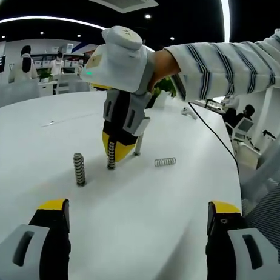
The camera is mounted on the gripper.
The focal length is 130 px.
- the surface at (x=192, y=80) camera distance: 15.5 cm
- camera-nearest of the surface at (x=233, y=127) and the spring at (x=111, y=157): the spring at (x=111, y=157)
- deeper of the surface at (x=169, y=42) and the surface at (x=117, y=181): the surface at (x=169, y=42)
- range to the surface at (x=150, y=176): 23.8 cm
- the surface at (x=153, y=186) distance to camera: 21.3 cm
